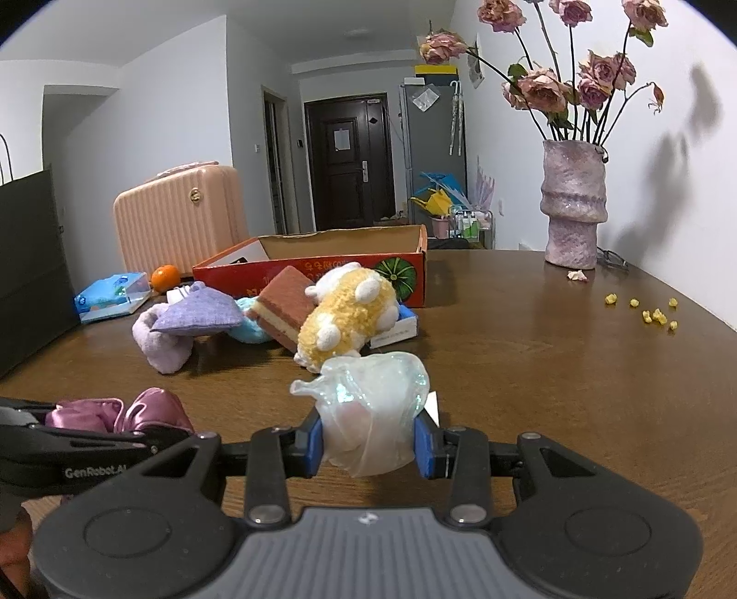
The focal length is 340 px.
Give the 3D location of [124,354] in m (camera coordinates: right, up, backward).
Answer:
(-0.327, -0.029, -0.373)

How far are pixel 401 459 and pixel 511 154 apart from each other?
178.1cm

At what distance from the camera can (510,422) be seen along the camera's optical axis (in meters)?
0.23

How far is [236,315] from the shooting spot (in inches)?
12.63

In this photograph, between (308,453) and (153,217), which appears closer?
(308,453)

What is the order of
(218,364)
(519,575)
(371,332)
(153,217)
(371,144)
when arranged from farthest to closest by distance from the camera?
(371,144)
(153,217)
(218,364)
(371,332)
(519,575)

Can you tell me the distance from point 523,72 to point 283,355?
1.779ft

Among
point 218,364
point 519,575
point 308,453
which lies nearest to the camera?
point 519,575

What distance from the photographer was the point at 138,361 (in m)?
0.35

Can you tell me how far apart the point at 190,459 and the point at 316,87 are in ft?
17.14

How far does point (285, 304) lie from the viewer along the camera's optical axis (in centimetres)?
32.6

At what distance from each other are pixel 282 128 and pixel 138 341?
13.857 feet

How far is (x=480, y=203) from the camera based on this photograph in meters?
2.30

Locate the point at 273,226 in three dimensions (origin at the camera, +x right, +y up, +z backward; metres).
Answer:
(-1.051, 1.158, -3.545)

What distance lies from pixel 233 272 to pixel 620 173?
0.85m

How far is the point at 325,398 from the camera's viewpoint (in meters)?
0.12

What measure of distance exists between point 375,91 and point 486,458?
16.660 ft

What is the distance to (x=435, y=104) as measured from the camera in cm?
253.5

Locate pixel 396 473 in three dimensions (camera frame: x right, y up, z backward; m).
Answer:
(0.017, -0.086, -0.197)

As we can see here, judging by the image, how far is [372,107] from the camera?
402.9cm

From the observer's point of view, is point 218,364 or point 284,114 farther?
point 284,114

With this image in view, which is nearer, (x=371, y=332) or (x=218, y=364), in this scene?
(x=371, y=332)

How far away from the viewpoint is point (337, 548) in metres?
0.05
